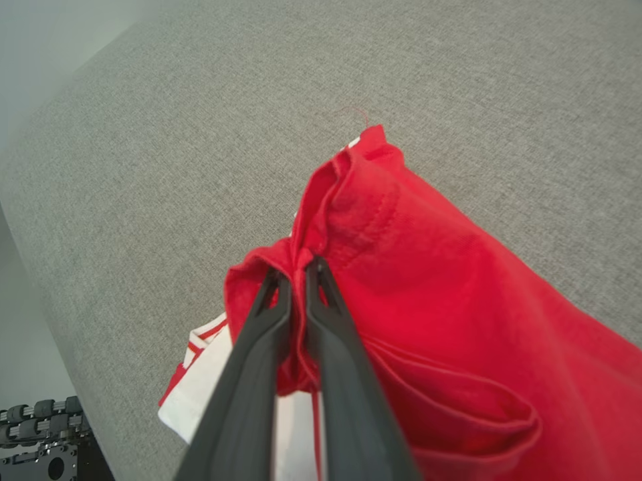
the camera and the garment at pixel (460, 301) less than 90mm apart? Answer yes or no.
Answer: No
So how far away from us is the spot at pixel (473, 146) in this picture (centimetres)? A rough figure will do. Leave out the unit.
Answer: 18
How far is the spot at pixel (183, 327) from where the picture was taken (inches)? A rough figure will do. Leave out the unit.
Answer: 7
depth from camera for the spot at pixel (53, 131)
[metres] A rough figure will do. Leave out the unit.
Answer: 0.27
